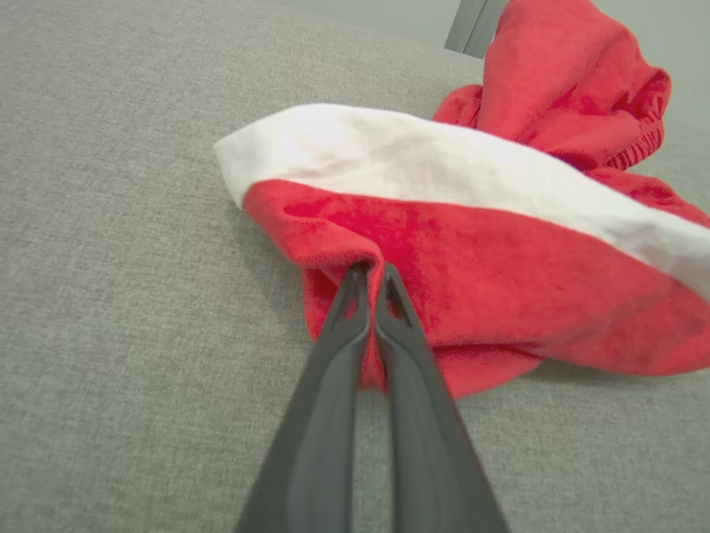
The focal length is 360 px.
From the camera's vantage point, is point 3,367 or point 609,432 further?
point 609,432

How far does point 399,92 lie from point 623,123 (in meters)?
0.13

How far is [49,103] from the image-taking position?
0.17 meters

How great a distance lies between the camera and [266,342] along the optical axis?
0.13m

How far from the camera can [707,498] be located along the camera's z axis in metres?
0.13

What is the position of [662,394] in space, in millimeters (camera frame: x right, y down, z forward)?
(134, 56, 152)

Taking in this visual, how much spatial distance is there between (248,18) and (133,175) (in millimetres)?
194

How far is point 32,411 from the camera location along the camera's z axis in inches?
4.22

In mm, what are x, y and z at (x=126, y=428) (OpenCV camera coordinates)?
(-70, 50, 110)

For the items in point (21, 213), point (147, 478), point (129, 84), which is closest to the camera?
point (147, 478)

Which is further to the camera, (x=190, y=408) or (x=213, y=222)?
(x=213, y=222)

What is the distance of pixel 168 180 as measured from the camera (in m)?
0.16

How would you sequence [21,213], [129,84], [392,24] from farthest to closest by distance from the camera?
[392,24] → [129,84] → [21,213]

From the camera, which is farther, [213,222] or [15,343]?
[213,222]

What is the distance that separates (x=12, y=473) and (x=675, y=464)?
0.23 m

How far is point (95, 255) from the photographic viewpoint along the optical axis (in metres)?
0.13

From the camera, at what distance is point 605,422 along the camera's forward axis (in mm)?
141

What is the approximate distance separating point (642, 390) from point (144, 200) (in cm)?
22.7

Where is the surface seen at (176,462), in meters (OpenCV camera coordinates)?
(-0.054, 0.059, 0.109)

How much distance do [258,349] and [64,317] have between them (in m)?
0.07

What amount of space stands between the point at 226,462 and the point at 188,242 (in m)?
0.08

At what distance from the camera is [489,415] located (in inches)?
5.24

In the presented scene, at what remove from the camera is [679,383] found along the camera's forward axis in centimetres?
15.7
